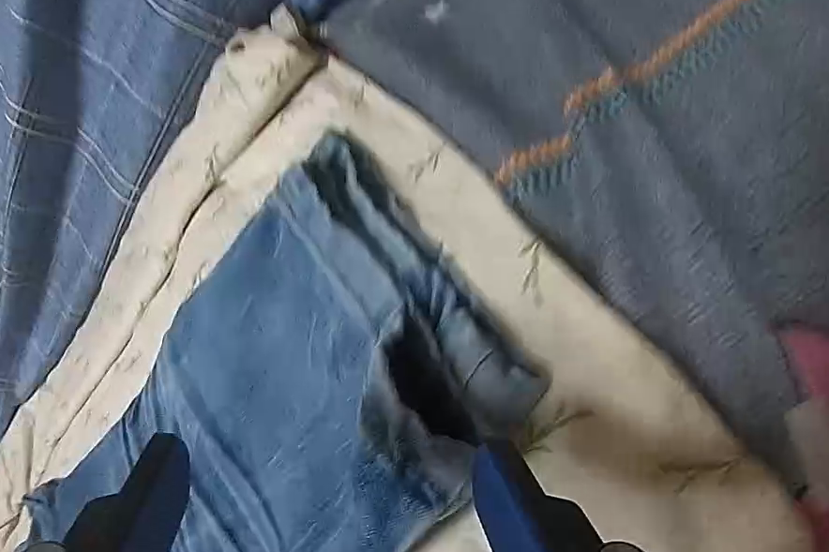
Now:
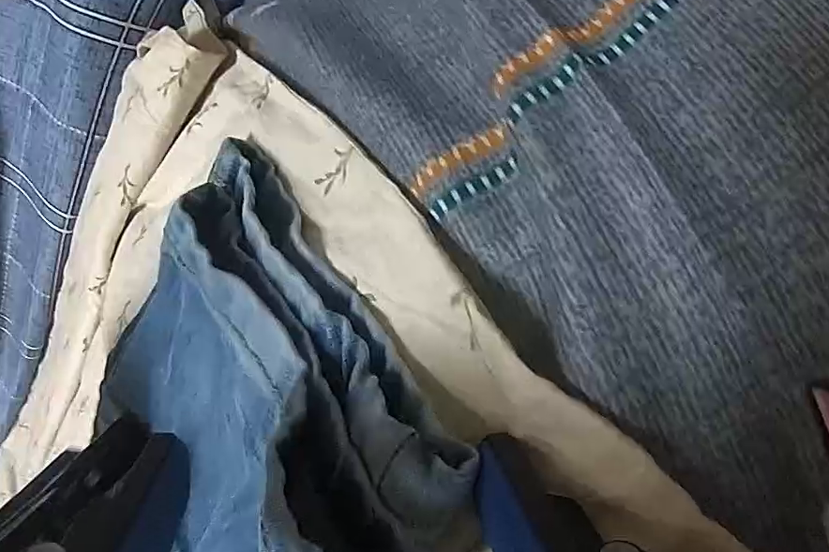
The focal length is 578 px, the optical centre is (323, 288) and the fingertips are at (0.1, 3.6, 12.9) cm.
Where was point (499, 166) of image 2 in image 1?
[563, 164]
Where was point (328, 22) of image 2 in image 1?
[424, 41]
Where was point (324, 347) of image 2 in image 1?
[417, 291]
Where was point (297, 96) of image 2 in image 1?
[394, 98]
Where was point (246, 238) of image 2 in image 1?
[350, 203]
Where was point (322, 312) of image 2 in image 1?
[417, 263]
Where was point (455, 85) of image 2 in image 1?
[532, 103]
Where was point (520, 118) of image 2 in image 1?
[581, 132]
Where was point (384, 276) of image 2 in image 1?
[466, 240]
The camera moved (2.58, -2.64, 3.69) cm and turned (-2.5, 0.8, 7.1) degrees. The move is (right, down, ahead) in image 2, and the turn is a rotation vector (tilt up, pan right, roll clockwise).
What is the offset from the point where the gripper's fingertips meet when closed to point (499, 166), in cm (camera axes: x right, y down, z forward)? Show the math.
Match in image 1: (563, 164)
Lens distortion: too large to triangulate
Estimated depth ≈ 12.6 cm
Right of the camera ≈ 4.0 cm
Down from the camera ≈ -2.8 cm
From the fingertips = (right, down, depth) − fingertips = (4.0, -2.8, 12.6) − (0.1, 3.6, 12.9) = (3.9, -6.4, -0.3) cm
Would the fingertips close on that exact spot? no
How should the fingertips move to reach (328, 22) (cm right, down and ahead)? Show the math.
Match in image 1: (424, 41)
Lens distortion: too large to triangulate
Estimated depth ≈ 19.9 cm
Right of the camera ≈ 0.2 cm
Down from the camera ≈ -10.0 cm
From the fingertips = (right, down, depth) − fingertips = (0.2, -10.0, 19.9) − (0.1, 3.6, 12.9) = (0.1, -13.6, 7.0) cm
Would the fingertips close on that exact spot? no
